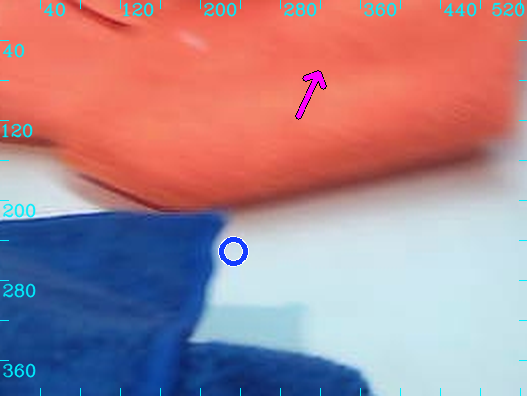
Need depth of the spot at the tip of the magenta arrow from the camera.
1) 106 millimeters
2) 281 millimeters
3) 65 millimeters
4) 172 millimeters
2) 281 millimeters
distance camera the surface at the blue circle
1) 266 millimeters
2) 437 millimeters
1) 266 millimeters
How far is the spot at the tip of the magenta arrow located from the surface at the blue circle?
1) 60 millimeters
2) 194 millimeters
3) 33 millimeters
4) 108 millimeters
1) 60 millimeters
